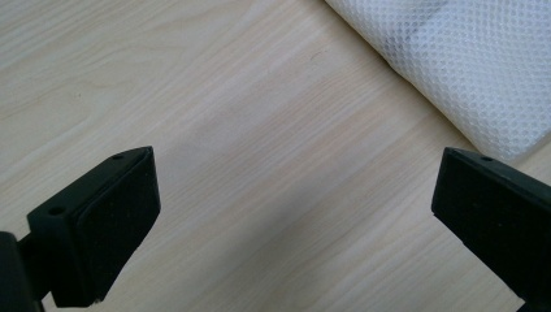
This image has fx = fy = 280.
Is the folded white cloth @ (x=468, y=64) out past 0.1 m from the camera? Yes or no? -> Yes.
